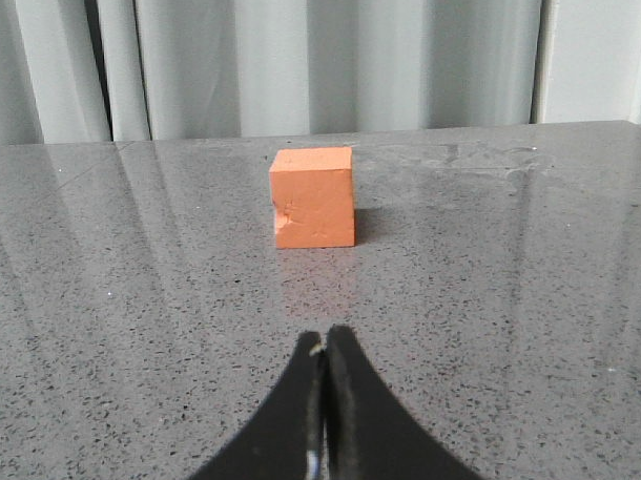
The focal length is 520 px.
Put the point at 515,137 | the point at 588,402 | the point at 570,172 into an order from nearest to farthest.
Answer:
the point at 588,402, the point at 570,172, the point at 515,137

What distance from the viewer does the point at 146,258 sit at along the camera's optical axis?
38.7 cm

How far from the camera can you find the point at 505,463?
20.3 cm

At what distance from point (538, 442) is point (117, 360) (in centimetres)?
20.6

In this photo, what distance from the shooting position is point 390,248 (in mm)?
380

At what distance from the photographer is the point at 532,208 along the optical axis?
43.3 cm

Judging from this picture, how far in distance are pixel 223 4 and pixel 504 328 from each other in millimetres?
562

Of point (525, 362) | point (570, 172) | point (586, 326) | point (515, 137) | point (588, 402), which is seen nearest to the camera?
point (588, 402)

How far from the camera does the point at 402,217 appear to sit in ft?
1.412

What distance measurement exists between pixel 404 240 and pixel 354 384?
0.311 m

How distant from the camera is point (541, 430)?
0.217 metres

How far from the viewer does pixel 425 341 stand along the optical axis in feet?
0.902

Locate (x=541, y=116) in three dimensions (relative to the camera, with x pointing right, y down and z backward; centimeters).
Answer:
(29.8, -16.7, -69.5)

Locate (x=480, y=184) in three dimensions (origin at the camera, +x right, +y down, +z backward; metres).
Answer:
(0.153, -0.053, -0.494)

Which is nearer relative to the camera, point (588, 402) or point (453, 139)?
point (588, 402)

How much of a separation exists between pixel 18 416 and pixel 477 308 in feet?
0.790

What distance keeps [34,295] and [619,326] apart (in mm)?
355

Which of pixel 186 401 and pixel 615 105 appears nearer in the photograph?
pixel 186 401

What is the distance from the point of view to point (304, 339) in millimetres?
106

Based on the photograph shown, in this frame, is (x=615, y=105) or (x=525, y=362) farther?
(x=615, y=105)

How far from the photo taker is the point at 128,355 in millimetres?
280

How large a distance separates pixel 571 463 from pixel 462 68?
0.586 m

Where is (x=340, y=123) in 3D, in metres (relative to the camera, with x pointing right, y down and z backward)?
(0.029, -0.165, -0.726)
